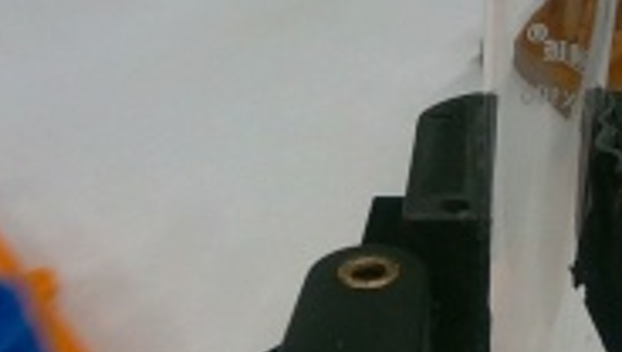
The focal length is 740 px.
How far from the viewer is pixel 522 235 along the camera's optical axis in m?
0.089

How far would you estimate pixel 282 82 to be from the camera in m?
0.351

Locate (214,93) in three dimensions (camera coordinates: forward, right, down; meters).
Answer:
(0.351, -0.042, -0.038)

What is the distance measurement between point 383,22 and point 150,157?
0.450 ft

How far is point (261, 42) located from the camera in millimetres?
377

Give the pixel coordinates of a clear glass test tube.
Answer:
(549, 133)

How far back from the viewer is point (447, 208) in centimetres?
7.7

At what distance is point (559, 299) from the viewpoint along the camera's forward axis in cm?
9.5

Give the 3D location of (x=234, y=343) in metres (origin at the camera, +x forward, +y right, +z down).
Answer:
(0.253, -0.023, 0.054)

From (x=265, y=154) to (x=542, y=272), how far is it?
0.232m

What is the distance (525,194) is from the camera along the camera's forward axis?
0.085m

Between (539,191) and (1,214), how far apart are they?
266 mm

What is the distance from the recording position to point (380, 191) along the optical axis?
0.961 ft

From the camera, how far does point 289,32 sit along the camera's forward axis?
1.253 feet

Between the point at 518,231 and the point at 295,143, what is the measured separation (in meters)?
0.234

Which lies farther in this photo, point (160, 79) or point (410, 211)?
point (160, 79)

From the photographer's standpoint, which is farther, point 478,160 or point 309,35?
point 309,35

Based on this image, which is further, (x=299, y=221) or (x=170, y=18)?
(x=170, y=18)
